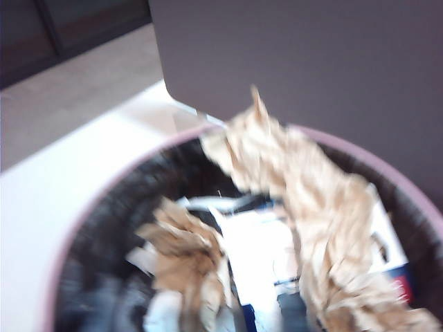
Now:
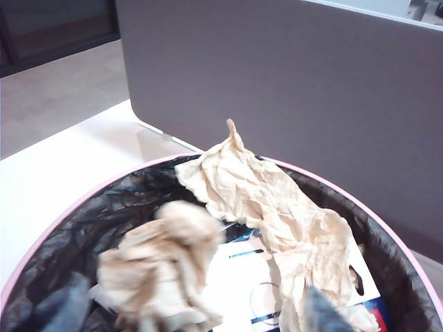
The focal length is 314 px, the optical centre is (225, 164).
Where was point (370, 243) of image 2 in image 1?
[398, 210]
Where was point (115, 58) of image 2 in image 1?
[150, 42]
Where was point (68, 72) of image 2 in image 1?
[107, 59]
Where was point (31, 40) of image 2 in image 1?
[72, 30]
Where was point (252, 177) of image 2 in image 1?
[277, 147]
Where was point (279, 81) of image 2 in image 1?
[310, 51]
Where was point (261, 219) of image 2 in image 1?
[285, 188]
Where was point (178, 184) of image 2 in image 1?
[204, 157]
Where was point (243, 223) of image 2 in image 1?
[267, 192]
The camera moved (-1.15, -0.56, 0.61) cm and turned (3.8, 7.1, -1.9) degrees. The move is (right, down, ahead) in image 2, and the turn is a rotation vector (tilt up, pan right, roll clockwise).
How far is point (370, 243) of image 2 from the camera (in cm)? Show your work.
In image 1: (398, 210)
Lens distortion: small
Without the rotation = (398, 210) rotated by (-3.8, -7.1, 1.9) degrees = (350, 233)
Parallax in x = 350 - 370 = -20 px
Pixels from centre = 350 - 225 = 125 px
Depth = (focal length × move right - pixels from centre × move ahead) / parallax = (314 × (-1.15) - 125 × 0.61) / (-20) = (-361.1 - 76.25) / (-20) = -437.35 / (-20) = 21.9 cm
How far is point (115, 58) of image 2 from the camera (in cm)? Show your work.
In image 1: (150, 42)
Lens distortion: small
Without the rotation = (150, 42) rotated by (-3.8, -7.1, 1.9) degrees = (114, 58)
Parallax in x = 114 - 115 = -1 px, too small to triangulate
Estimated depth ≈ 276.7 cm
